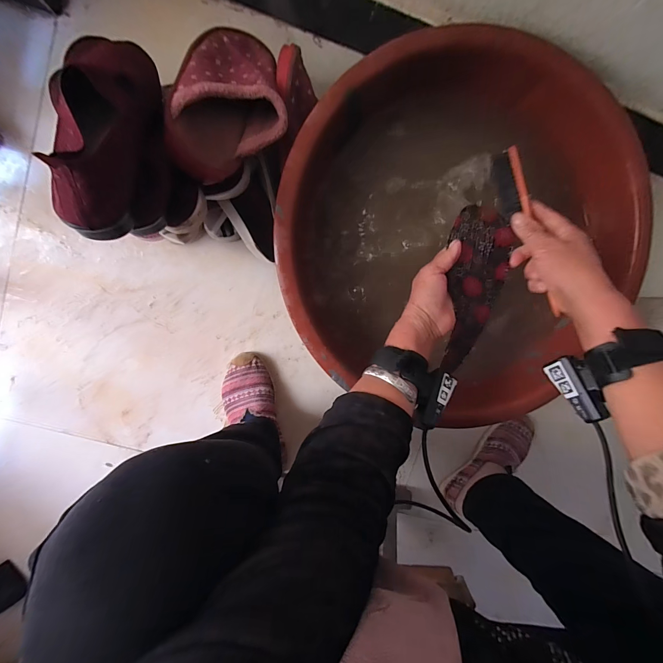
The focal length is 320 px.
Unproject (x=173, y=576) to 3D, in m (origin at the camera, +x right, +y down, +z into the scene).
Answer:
(-0.089, 0.138, 0.180)

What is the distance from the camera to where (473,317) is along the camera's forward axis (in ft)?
1.35

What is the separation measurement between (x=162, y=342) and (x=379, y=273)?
0.40 meters

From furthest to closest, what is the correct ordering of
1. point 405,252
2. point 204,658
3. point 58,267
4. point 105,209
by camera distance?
point 58,267, point 405,252, point 105,209, point 204,658

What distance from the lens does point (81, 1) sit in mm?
509

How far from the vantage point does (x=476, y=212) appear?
1.348 feet

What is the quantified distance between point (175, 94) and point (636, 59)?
58.0 cm

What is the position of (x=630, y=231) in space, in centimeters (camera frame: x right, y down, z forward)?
(42.5, -14.2, 45.6)

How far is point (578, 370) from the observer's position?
12.87 inches

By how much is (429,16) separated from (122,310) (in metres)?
0.65

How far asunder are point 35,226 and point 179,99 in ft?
1.23

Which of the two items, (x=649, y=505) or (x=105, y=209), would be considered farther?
(x=105, y=209)

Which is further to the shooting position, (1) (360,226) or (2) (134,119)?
(1) (360,226)

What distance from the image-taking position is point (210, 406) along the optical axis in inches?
23.21

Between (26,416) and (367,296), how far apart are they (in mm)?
624

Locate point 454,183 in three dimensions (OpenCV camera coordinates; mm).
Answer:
(185, -222, 480)

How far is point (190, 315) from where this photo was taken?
1.861ft

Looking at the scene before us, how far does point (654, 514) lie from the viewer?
0.810 ft

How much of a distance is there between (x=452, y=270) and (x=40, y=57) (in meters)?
0.73

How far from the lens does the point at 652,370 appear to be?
26.6cm

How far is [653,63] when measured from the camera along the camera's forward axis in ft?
1.36

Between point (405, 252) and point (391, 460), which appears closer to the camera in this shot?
point (391, 460)

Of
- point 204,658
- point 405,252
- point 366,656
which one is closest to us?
point 204,658
